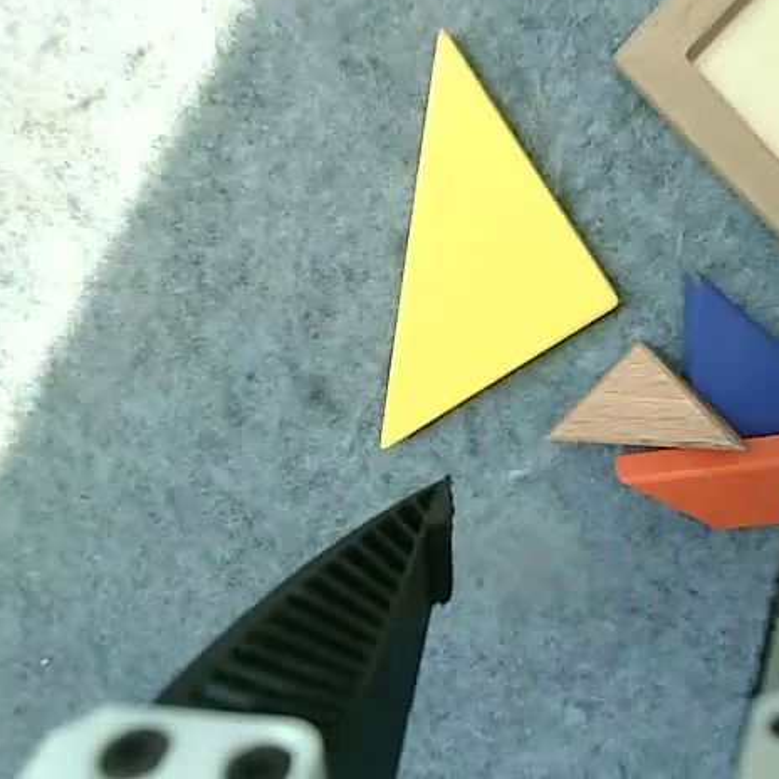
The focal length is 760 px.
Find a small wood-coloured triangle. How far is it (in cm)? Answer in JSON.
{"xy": [645, 405], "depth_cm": 17.5}
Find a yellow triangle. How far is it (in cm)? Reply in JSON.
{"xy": [482, 259], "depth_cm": 16.4}
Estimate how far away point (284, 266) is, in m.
0.17
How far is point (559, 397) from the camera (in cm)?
18.6
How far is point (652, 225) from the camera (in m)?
0.17
